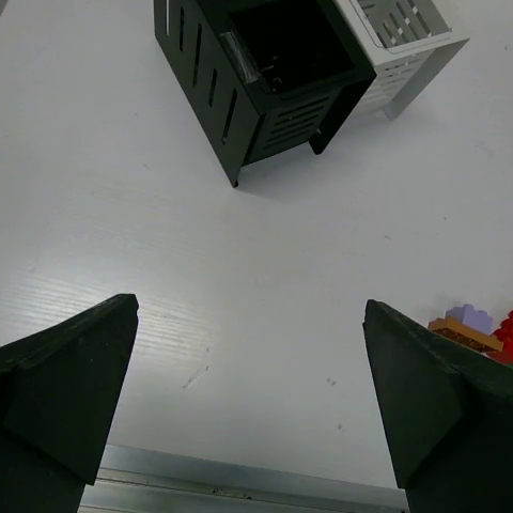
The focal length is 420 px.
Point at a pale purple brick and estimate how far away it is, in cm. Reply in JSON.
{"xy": [472, 317], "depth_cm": 40.5}
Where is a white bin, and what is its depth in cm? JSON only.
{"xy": [404, 52], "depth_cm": 33.7}
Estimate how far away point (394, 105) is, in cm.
46.3
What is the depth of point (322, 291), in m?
0.41
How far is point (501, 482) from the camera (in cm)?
6.6
